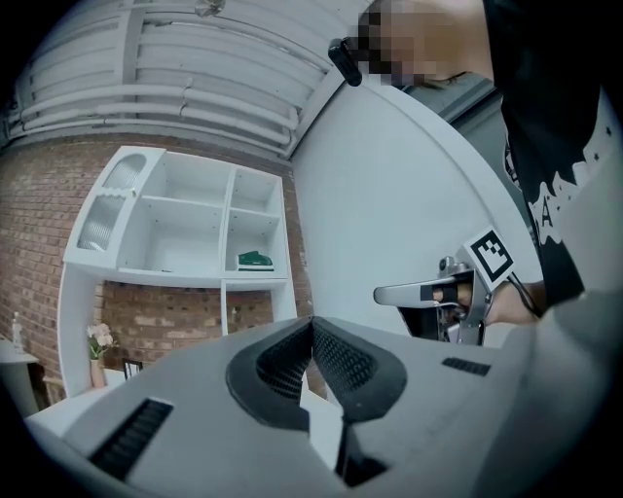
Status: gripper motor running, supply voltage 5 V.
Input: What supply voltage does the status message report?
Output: The reported supply voltage is 5 V.
Input: Would you say point (320, 253) is behind the spot at (255, 260), depth-wise, from the camera's view?
Output: yes
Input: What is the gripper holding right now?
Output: The gripper doesn't appear to be holding anything.
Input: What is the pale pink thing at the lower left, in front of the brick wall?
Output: A vase of flowers
Input: Depth of point (252, 151) from the viewer?
Output: 124.9 centimetres
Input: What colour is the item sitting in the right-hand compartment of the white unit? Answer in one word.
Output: Green
